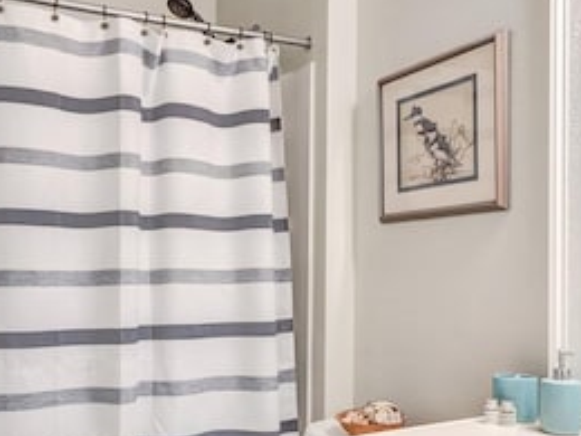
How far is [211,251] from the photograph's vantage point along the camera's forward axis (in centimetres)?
180

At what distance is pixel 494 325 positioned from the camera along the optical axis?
1464mm

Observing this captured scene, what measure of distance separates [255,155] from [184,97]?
0.27 meters

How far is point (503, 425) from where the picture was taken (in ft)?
4.09

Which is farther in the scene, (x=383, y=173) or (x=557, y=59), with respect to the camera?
(x=383, y=173)

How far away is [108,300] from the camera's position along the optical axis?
64.2 inches

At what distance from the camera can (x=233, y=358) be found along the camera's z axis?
181 centimetres

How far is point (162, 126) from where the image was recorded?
1788mm

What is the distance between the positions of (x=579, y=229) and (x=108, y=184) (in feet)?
3.69

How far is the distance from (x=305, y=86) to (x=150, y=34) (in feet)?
1.63

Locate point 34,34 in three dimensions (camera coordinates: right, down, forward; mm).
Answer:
(-671, -472, 1623)

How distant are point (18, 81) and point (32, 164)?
211 millimetres

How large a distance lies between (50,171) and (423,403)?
114 centimetres

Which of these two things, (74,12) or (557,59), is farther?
(74,12)

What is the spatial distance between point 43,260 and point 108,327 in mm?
246

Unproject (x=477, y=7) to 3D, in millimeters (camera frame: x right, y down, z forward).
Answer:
(423, -480, 1582)

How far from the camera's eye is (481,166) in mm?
1524

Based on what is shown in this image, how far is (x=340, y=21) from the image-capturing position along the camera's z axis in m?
1.95

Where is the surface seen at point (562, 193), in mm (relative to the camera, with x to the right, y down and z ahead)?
(539, -41, 1350)

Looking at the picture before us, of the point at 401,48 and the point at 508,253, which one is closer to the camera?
the point at 508,253

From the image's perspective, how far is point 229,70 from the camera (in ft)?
6.29
